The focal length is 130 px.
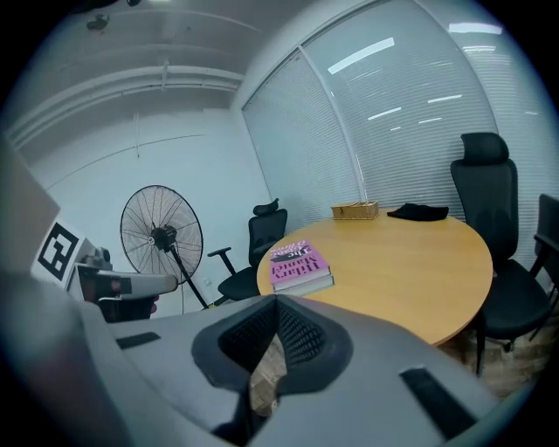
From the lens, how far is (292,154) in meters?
1.192

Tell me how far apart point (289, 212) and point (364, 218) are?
35.43 inches

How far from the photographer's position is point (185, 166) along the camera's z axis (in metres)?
1.225

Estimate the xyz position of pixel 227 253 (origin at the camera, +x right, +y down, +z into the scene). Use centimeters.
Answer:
(-61.2, 30.3, 148.3)

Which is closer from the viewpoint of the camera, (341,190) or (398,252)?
(398,252)

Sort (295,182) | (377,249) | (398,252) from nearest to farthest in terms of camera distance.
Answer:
1. (398,252)
2. (377,249)
3. (295,182)

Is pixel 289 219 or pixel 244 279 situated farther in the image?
pixel 289 219

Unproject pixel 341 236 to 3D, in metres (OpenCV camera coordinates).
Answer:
(0.305, 0.041, 0.618)

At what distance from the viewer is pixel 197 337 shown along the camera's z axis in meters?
0.043

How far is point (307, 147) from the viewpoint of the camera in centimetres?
105.7

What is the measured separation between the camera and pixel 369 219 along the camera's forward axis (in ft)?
2.282

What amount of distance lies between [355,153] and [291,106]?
0.746 m

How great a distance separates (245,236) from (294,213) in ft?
2.135

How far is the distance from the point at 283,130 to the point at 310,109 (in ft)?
1.122

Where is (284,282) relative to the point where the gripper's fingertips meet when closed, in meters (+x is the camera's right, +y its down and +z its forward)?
(0.019, 0.085, 0.214)

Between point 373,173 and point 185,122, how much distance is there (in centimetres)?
207.7

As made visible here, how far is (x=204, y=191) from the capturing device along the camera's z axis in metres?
1.346

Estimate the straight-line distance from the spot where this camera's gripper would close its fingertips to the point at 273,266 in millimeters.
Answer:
309

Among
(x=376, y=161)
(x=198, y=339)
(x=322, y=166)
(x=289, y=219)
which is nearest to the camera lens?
(x=198, y=339)

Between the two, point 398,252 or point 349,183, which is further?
point 349,183

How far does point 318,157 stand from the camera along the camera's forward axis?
1025 millimetres

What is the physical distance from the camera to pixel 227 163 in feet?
4.761

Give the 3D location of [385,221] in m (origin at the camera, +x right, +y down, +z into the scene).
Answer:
(0.569, -0.036, 0.597)

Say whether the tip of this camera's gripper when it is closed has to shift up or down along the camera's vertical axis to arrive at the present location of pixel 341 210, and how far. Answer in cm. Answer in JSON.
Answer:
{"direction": "up", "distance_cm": 16.8}

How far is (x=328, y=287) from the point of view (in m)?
0.324

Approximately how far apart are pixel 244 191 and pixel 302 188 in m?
0.724

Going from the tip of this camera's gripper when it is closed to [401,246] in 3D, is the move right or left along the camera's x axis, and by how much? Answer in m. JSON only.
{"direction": "right", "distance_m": 0.428}
